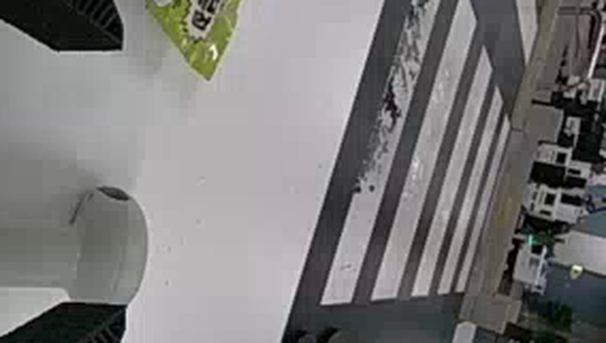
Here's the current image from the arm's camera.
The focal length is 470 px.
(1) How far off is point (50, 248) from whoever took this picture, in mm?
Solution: Looks like 233 mm.
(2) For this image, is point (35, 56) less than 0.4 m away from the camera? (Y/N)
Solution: Y
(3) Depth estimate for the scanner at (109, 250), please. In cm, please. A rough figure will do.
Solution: Its depth is about 24 cm.
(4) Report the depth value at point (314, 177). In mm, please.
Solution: Around 528 mm.
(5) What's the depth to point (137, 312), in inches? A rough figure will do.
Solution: Point (137, 312) sits about 14 in away.
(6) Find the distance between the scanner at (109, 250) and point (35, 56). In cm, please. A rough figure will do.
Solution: The distance is about 11 cm.
